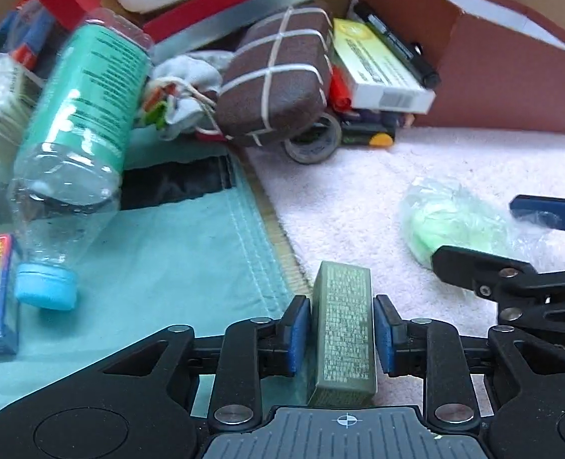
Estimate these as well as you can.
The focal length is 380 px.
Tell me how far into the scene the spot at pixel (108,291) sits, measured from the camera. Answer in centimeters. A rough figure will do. 17 centimeters
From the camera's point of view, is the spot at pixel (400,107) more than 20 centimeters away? yes
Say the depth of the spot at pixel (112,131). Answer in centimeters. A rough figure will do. 16 centimeters
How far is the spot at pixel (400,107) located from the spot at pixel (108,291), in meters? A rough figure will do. 0.23 meters
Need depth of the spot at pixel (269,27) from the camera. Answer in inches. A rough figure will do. 9 inches
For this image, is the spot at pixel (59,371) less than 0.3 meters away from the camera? yes
